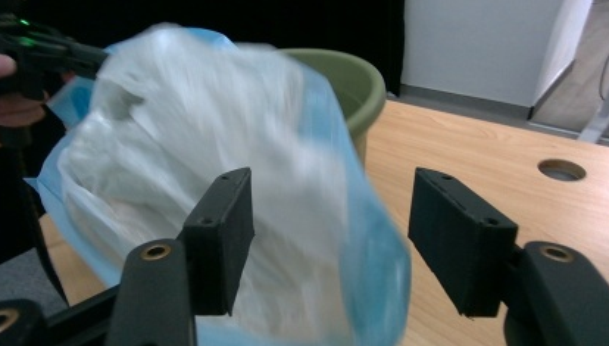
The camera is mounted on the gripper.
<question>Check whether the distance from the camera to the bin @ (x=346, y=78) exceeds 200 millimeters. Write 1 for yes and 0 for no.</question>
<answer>1</answer>
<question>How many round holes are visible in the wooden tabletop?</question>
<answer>One</answer>
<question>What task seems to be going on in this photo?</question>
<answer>Putting a bag into a bin</answer>
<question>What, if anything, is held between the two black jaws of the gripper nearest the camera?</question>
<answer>Nothing is clearly gripped</answer>
